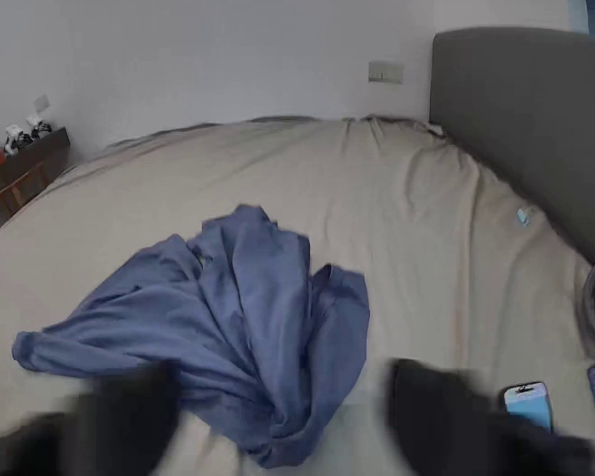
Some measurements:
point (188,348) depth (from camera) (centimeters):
26.8
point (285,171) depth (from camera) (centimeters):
69.1
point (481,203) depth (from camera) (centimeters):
54.0
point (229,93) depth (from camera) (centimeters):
118.0
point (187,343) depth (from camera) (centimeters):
27.5
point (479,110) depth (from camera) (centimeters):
74.1
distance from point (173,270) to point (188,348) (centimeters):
16.0
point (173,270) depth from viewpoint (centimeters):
38.6
